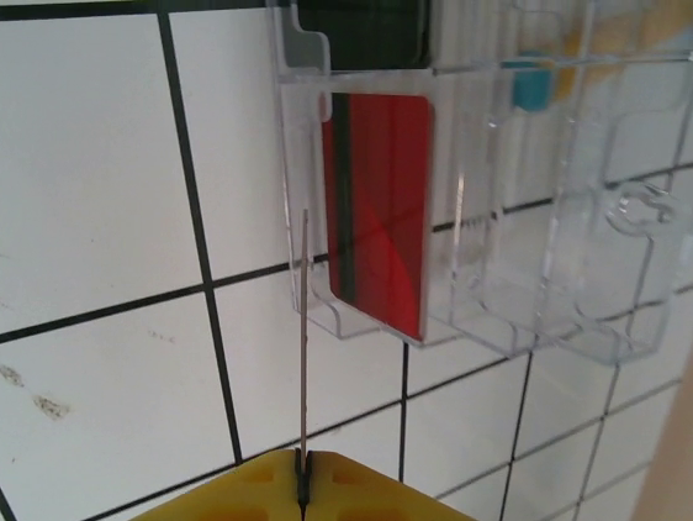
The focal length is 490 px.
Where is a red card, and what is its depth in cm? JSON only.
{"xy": [385, 210], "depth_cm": 17.5}
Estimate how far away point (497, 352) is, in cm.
29.9
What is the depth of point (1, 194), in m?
0.156
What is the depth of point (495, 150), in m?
0.235
